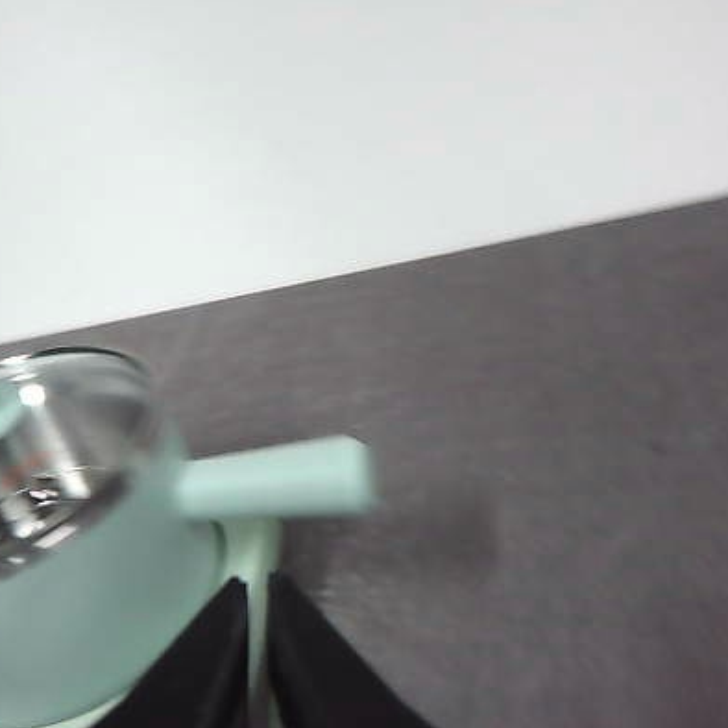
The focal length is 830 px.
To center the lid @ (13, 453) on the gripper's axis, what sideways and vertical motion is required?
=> left by 0.098 meters, down by 0.070 meters
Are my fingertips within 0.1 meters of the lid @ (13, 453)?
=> nope
